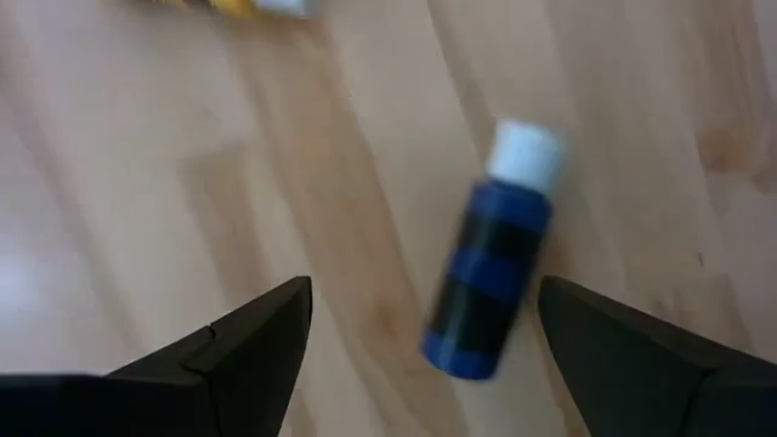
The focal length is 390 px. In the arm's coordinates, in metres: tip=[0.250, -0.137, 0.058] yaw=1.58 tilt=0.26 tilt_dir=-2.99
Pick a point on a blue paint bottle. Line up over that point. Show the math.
Blue paint bottle: at (489, 283)
Going straight down, the gripper lands at: (420, 248)
Gap right in the image ≈ 0.025 m
Gap up in the image ≈ -0.007 m
Image right, in the arm's axes = (cos(yaw), sin(yaw)) = (cos(1.58), sin(1.58)) = (-0.009, 1.000)
Image up, in the arm's axes = (-sin(yaw), cos(yaw)) = (-1.000, -0.009)
Move = gap right * image right + gap up * image up = 0.025 * (-0.009, 1.000) + (-0.007) * (-1.000, -0.009) = (0.007, 0.025) m
Target = tip + move = (0.250, -0.137) + (0.007, 0.025) = (0.257, -0.112) m
Distance to move = sqrt(0.007^2 + 0.025^2) = 0.026 m
Lined up to begin with (within 0.02 m)? 0.026 >= 0.02, so no
